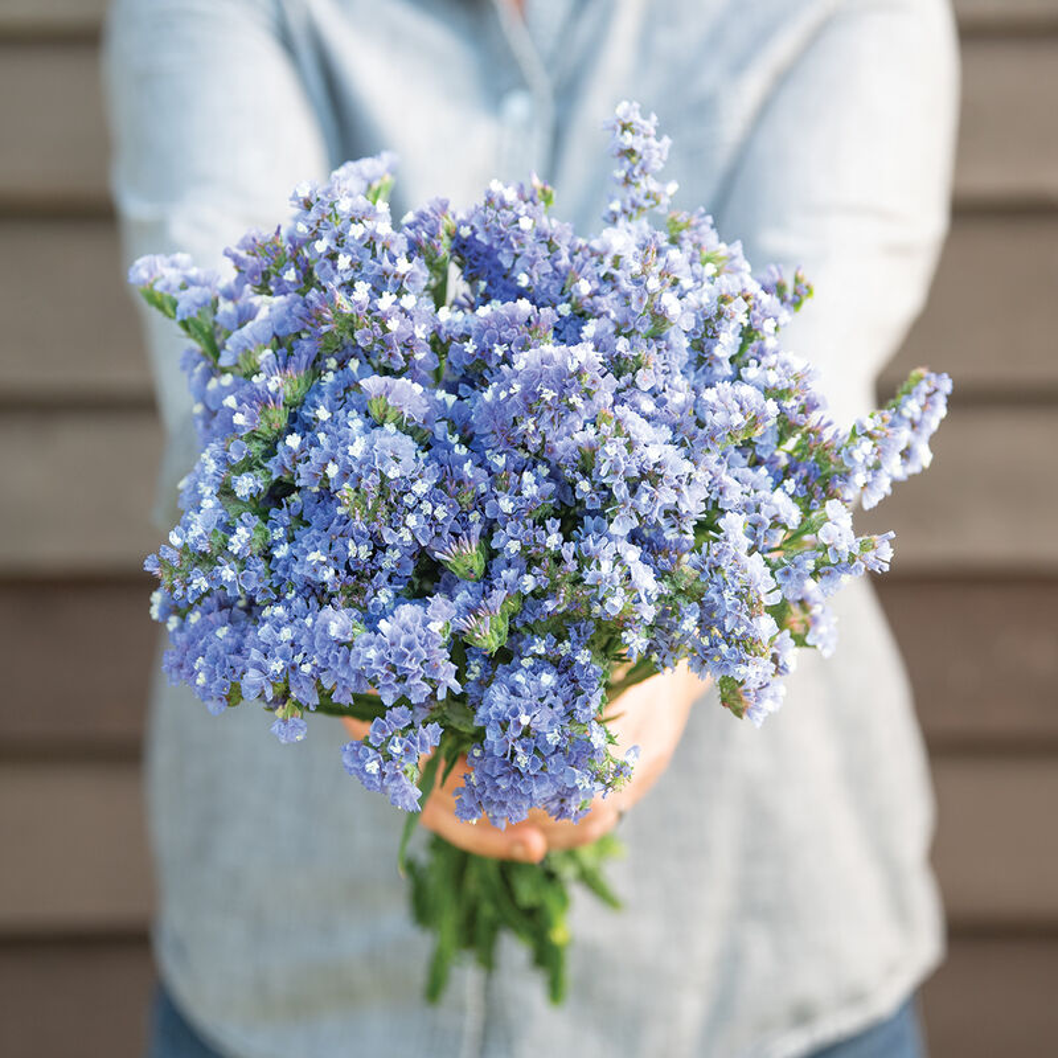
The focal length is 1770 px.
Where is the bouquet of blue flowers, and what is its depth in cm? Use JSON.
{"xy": [501, 500], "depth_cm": 57.5}
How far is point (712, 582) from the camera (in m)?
0.575
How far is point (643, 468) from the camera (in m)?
0.568
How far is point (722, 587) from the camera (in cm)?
57.2
